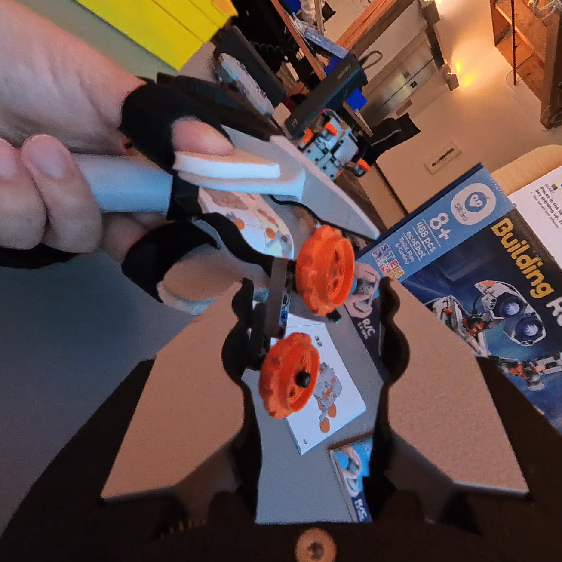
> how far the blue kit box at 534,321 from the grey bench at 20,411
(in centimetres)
roughly 39.2 centimeters
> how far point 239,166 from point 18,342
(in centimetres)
roughly 12.6 centimeters
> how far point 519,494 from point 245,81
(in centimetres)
roughly 63.8 centimeters
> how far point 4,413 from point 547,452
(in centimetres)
roughly 18.3 centimeters
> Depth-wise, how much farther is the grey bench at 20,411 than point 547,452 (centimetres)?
by 9.2 centimeters
